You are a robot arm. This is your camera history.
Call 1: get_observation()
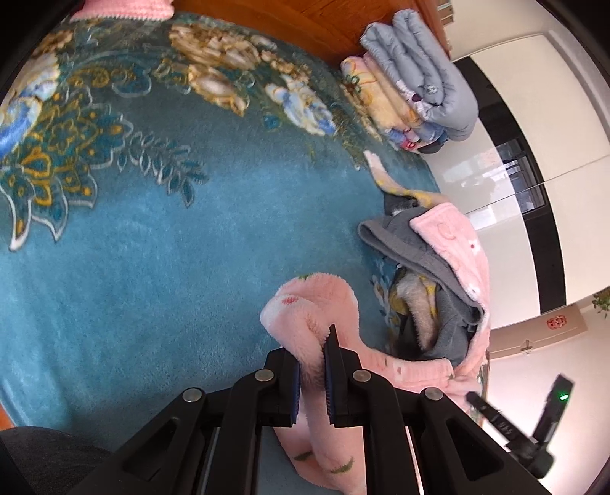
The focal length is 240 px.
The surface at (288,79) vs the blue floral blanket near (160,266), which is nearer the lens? The blue floral blanket near (160,266).
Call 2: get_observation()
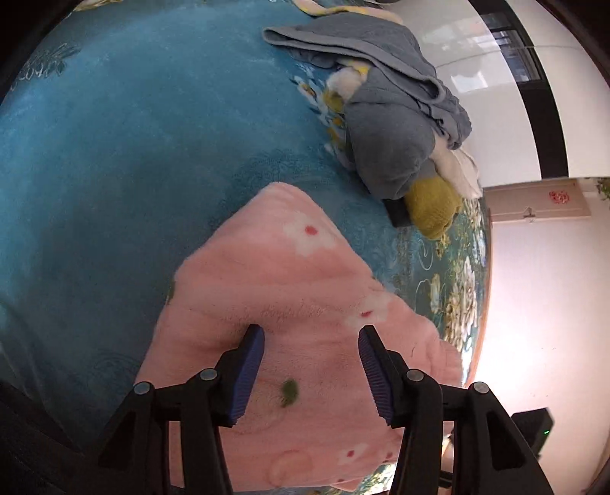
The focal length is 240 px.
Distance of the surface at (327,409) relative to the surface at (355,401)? 0.8 inches.
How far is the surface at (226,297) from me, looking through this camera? 4.6 inches.
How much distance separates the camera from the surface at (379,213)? 13.1 inches.
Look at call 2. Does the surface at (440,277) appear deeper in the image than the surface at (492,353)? No.
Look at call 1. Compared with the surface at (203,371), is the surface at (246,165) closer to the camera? No.
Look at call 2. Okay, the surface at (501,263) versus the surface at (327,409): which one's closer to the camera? The surface at (327,409).
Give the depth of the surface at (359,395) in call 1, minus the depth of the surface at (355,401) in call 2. -2.8 inches.
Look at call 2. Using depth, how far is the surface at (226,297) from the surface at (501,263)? 119.2 inches.
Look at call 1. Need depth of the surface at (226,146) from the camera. 9.4 inches.
